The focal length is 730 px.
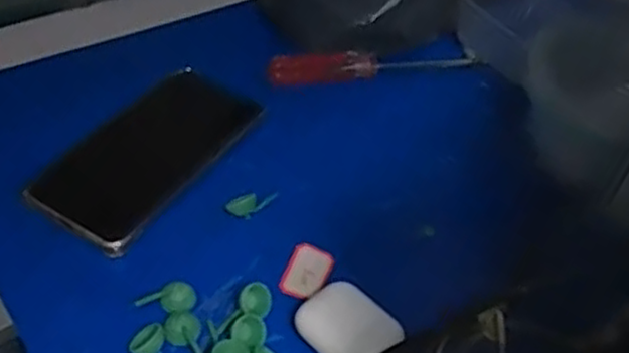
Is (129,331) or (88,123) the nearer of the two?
(129,331)

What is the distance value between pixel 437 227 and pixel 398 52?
0.182 m

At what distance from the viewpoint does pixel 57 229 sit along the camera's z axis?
1.375 ft

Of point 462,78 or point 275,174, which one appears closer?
point 275,174

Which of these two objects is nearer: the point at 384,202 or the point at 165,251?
the point at 165,251

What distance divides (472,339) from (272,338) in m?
0.111

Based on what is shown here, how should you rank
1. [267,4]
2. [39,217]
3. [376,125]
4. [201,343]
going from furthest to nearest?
[267,4], [376,125], [39,217], [201,343]

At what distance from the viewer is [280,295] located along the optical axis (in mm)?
419

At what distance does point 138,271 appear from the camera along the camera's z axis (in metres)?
0.418

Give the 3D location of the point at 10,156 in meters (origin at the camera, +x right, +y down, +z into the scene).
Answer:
(-0.195, -0.013, 0.460)

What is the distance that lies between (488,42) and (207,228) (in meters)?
0.282

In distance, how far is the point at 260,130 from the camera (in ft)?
1.654

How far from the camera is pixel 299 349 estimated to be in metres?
0.391

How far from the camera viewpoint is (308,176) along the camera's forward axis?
496 mm

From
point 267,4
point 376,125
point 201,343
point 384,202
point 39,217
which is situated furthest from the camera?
point 267,4

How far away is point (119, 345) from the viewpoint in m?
0.377

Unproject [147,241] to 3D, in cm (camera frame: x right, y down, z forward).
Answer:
(-10.0, 3.9, 43.2)

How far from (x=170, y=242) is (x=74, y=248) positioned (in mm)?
56

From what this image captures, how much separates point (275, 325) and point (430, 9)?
0.982ft

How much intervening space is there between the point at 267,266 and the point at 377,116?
169 mm

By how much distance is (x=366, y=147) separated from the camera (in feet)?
1.737

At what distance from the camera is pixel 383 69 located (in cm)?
57.0

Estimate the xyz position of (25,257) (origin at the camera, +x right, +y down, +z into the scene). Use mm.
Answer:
(-165, 47, 411)
